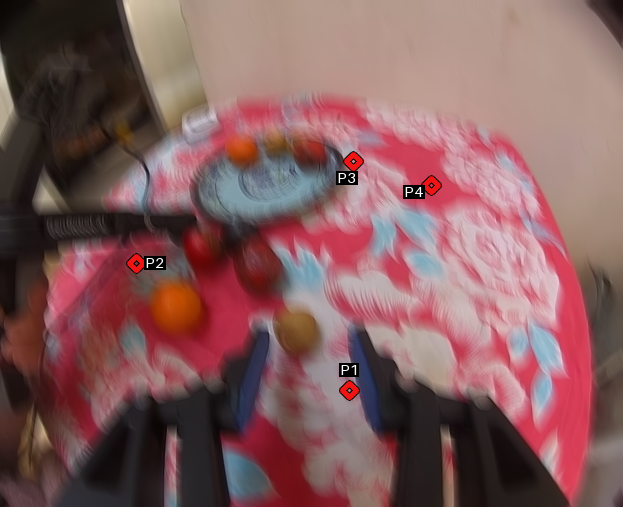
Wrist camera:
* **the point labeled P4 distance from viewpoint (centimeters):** 22.0
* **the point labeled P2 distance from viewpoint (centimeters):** 19.2
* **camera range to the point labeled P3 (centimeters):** 25.2
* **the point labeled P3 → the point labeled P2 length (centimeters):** 23.5
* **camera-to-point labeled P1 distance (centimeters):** 12.2
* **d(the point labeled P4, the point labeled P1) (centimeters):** 19.6
